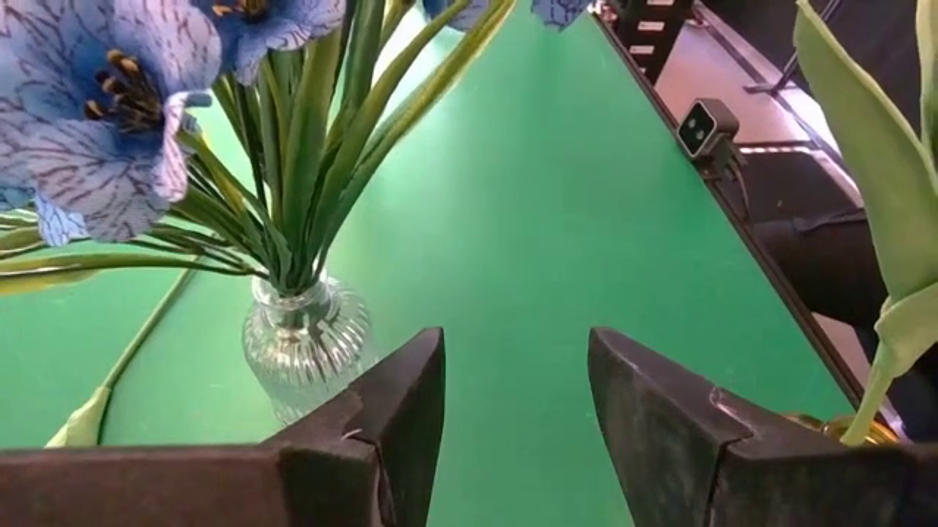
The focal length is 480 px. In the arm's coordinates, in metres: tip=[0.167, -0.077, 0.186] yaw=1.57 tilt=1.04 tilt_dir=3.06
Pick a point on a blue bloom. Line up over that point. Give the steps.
Blue bloom: pixel (109, 60)
Where the gripper would land: (447, 524)
Offset right in the image ≈ -0.065 m
Offset up in the image ≈ 0.005 m
Image right, in the arm's axes = (cos(yaw), sin(yaw)) = (cos(1.57), sin(1.57)) = (0.001, 1.000)
Image up, in the arm's axes = (-sin(yaw), cos(yaw)) = (-1.000, 0.001)
Move = offset right × image right + offset up × image up = -0.065 × (0.001, 1.000) + 0.005 × (-1.000, 0.001) = (-0.005, -0.065) m
Target = tip + move = (0.167, -0.077) + (-0.005, -0.065) = (0.162, -0.142) m
Distance to move = √((-0.005)² + (-0.065)²) = 0.065 m
Lined up to begin with (within 0.02 m)? 0.065 ≥ 0.02, so no
